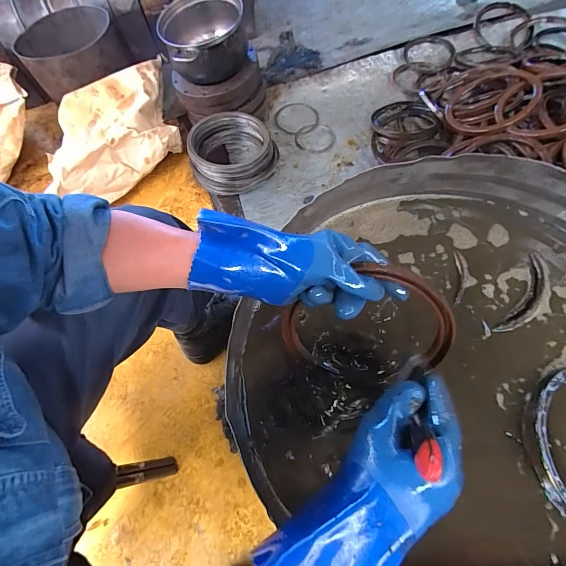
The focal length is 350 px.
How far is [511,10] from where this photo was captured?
1.257 meters

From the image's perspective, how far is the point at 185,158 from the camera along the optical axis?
3.323ft

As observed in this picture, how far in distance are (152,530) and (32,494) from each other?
56.1 centimetres

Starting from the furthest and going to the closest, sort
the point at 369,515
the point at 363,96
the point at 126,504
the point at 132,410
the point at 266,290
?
the point at 363,96, the point at 132,410, the point at 126,504, the point at 266,290, the point at 369,515

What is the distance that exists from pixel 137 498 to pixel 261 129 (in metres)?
0.918

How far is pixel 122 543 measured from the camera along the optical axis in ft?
2.144

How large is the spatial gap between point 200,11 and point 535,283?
1.009m

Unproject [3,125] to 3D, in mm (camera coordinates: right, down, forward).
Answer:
(-805, -452, 942)

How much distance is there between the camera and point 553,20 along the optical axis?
3.952 ft

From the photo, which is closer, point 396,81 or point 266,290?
point 266,290

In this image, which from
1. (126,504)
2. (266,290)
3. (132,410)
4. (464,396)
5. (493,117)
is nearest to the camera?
(266,290)

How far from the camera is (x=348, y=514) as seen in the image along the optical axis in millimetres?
266

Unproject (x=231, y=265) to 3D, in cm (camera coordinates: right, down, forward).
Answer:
(-5.3, -1.8, 34.6)

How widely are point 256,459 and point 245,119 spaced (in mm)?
832

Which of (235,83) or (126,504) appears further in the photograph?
(235,83)

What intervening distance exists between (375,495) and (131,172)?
0.949m

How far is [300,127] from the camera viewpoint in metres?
1.036

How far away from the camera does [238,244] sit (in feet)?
1.096

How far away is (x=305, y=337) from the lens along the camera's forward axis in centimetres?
49.5

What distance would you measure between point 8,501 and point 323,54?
136.3 cm

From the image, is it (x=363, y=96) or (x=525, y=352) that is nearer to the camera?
(x=525, y=352)

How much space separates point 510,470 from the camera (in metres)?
0.428

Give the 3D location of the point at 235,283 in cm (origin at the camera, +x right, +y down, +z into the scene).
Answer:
(-5.1, 0.1, 35.8)
